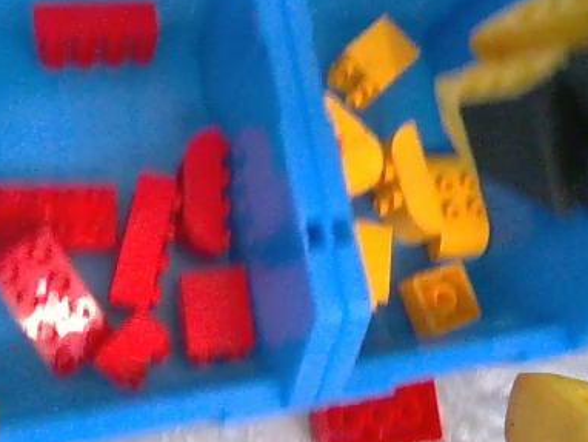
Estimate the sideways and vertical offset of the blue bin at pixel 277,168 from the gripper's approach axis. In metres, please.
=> Right 0.013 metres; down 0.028 metres
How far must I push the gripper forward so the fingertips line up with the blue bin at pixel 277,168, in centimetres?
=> 15.4 centimetres
